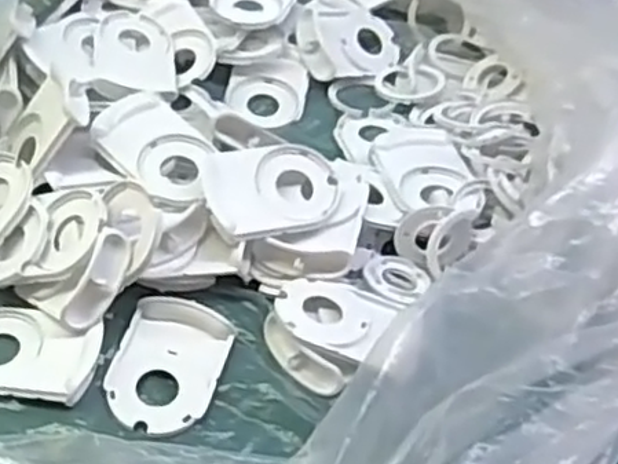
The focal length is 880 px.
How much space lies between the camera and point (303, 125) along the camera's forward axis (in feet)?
2.164

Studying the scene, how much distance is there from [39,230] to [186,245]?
0.086 meters

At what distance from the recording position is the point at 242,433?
0.466 m

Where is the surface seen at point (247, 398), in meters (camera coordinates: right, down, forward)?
(-0.034, 0.091, 0.475)

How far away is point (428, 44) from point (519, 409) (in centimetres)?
37.5

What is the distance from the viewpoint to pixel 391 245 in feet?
1.852

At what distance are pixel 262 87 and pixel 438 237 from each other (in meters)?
0.202

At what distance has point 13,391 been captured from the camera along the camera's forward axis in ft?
1.492

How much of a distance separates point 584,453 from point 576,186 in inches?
6.25

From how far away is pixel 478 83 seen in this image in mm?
679

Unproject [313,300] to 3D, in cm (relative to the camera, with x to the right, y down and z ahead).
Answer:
(0.2, 4.0, 50.9)

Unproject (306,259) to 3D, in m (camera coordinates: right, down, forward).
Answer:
(-0.002, 0.016, 0.520)

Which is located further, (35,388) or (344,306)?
(344,306)

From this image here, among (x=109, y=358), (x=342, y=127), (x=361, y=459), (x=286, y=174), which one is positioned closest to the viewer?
(x=361, y=459)

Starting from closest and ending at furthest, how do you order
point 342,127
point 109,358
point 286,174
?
point 109,358 → point 286,174 → point 342,127

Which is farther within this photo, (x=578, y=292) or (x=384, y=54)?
(x=384, y=54)

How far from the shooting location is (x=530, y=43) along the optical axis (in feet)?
2.122

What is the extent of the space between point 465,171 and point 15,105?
0.298m

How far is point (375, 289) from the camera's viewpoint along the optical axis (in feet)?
1.739

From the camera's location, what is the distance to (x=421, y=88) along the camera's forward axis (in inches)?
26.95

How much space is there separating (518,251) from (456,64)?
0.812 feet

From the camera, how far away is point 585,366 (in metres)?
0.456
